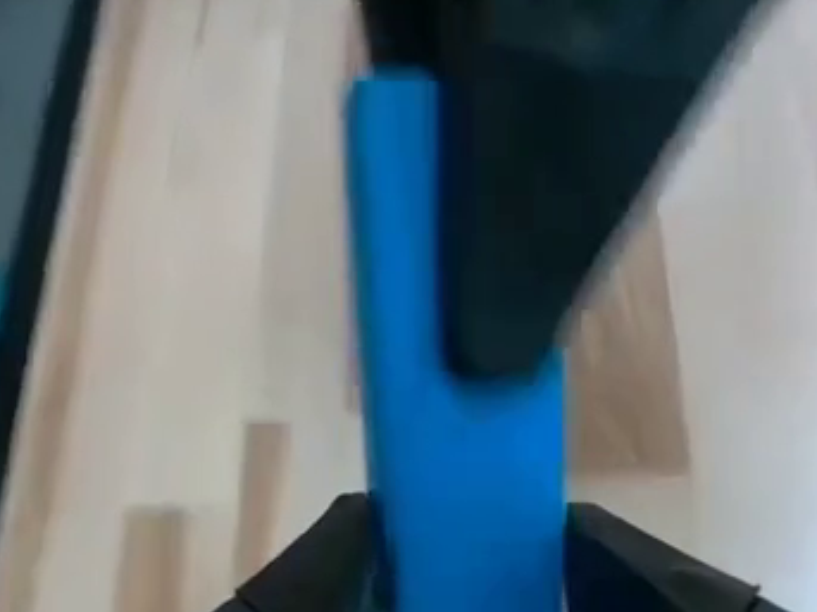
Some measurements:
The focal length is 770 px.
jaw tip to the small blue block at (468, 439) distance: 2 cm.
